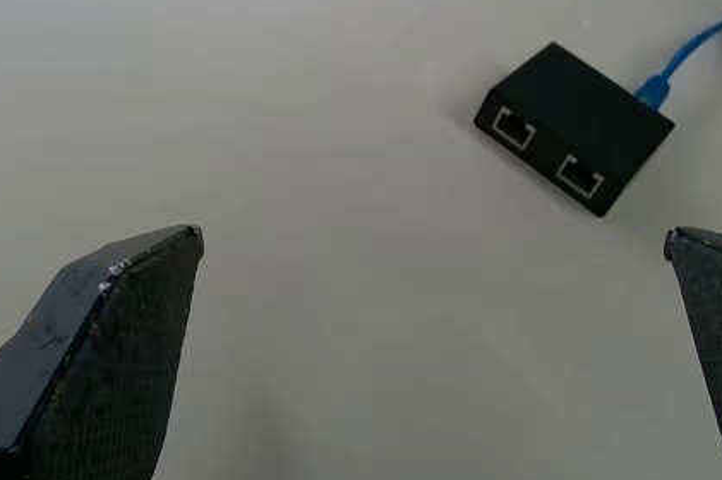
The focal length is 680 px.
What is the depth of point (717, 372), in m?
0.088
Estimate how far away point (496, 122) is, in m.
0.230
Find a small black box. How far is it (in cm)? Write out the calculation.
Position in the image: (556, 112)
Edge pixels: (510, 76), (636, 170)
Apparent size = sqrt((636 - 510)**2 + (170 - 76)**2) = 157 px
True size ~ 5.2 cm
Distance = focal length * true size / apparent size = 680 * 5.2 / 157 = 22.5 cm
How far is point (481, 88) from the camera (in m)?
0.251
